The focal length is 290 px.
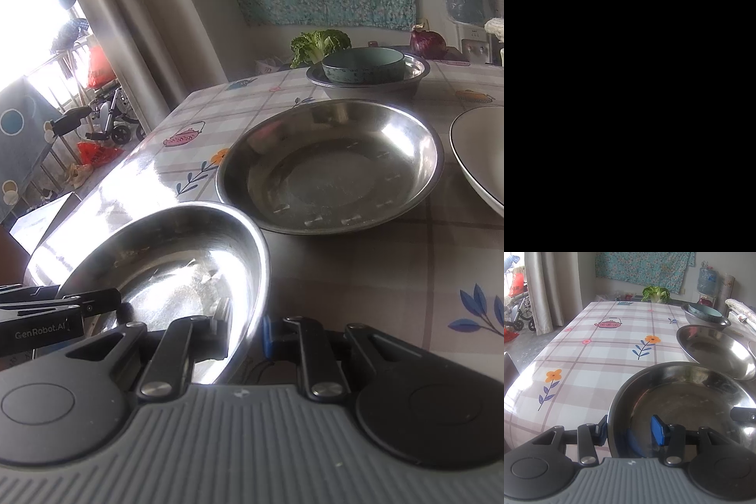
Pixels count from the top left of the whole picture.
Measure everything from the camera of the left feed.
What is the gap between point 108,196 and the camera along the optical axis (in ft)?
1.29

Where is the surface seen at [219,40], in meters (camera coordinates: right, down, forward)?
(-0.191, -1.323, 1.464)

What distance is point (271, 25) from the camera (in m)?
1.65

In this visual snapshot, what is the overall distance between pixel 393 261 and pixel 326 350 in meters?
0.13

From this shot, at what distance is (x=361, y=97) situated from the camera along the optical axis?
28.0cm

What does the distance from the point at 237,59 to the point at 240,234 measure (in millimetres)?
1948

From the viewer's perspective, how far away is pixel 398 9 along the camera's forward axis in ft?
3.97

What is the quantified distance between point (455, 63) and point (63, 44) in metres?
2.61

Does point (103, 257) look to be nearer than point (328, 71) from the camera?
Yes

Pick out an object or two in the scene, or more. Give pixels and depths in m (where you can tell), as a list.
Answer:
- red onion (427, 43): 0.431 m
- teal bowl (364, 64)
- steel bowl (416, 74): 0.272 m
- white ceramic plate (501, 167)

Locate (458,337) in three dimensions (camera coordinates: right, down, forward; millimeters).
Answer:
(119, 51, 131)

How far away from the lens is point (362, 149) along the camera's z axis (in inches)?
10.23

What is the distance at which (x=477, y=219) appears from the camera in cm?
17.0

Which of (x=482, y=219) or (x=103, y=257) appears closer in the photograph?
(x=482, y=219)

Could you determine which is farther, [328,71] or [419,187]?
[328,71]

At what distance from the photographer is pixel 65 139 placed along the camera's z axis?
1.90 meters

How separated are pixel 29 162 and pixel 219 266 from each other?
2.38 m

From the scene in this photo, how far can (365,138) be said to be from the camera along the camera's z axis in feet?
0.86
